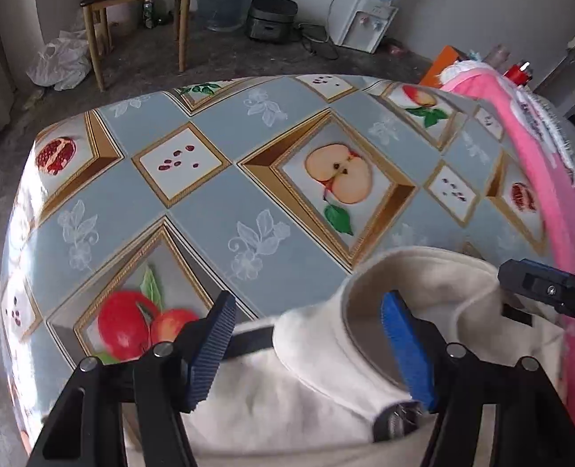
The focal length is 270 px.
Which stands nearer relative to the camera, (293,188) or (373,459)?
(373,459)

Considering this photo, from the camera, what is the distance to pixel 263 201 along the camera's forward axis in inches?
8.53

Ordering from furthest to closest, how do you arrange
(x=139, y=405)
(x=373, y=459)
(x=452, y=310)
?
1. (x=452, y=310)
2. (x=373, y=459)
3. (x=139, y=405)

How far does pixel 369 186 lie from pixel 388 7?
55.72 inches

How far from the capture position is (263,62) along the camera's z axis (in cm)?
103.1

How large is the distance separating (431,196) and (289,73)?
3.388 ft

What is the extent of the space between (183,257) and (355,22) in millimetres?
1526

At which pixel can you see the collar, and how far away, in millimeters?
(417, 281), 186 millimeters

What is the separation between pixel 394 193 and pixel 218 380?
222 mm

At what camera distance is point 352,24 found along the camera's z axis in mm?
1120

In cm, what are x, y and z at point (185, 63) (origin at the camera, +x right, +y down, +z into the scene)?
(-42.1, -67.4, 89.3)

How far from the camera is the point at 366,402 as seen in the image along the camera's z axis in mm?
149

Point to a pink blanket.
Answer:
(542, 179)

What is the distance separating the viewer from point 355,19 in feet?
3.565

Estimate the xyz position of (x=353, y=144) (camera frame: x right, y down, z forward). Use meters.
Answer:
(0.067, -0.092, 0.265)

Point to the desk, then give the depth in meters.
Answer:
(217,196), 0.210 meters

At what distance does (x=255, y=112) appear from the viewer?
25.4 cm

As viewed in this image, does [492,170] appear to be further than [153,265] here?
Yes

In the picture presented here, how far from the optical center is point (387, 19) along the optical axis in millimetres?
1069

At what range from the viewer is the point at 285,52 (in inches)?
43.51
